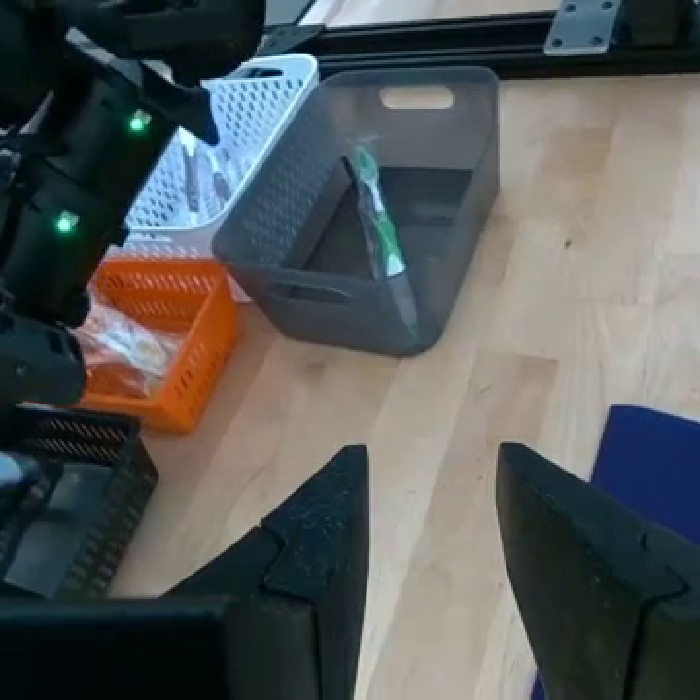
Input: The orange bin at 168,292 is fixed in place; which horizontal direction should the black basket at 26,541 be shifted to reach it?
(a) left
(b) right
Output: b
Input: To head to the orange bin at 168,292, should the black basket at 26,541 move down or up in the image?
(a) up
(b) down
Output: a
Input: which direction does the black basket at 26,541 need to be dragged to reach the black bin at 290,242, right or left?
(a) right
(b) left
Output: a
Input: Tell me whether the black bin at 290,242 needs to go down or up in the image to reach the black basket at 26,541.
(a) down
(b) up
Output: a
